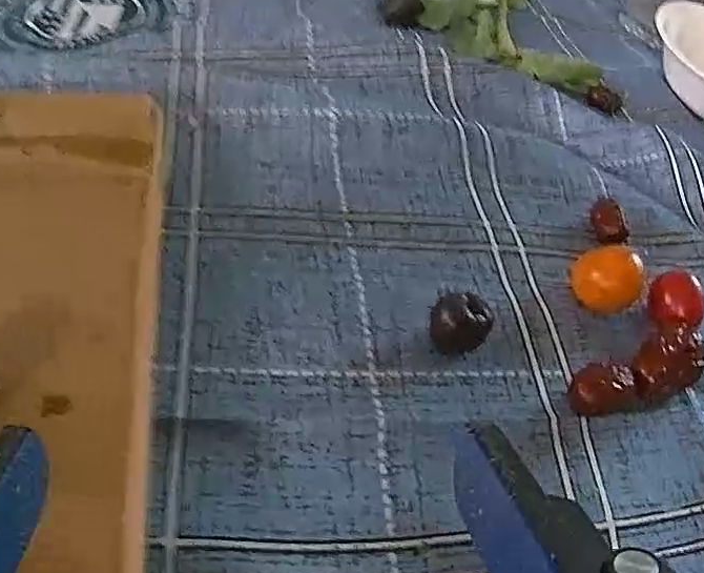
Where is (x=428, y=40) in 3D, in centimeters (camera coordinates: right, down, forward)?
(5.9, -17.5, 44.1)

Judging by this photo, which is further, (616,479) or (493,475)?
(616,479)

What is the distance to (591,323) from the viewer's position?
0.924ft

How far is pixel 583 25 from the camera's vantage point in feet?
1.758

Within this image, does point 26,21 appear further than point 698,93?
No

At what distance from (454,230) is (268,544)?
174mm

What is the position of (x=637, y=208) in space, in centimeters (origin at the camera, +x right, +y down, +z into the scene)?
(16.4, -4.2, 34.2)

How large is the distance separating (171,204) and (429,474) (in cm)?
16.2

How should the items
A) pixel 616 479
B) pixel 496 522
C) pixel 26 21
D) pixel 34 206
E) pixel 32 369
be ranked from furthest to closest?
pixel 26 21, pixel 34 206, pixel 616 479, pixel 32 369, pixel 496 522

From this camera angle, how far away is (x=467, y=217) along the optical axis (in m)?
0.314

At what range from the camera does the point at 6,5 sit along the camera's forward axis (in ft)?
1.275

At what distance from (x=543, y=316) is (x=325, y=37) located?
0.754ft

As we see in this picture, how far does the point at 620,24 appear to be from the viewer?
55.9 cm

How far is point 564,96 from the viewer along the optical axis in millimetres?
386

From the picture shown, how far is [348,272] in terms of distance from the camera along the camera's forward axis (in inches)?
10.75

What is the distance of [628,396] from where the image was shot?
24.4cm

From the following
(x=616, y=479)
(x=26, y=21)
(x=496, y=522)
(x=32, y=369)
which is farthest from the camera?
(x=26, y=21)

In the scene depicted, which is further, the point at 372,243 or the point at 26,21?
the point at 26,21

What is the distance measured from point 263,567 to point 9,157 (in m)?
0.214

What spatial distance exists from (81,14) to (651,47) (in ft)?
1.619

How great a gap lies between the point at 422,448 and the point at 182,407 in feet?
0.277

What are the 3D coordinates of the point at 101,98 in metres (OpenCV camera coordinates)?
(-0.108, -0.083, 0.259)

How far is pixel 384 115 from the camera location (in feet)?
1.099
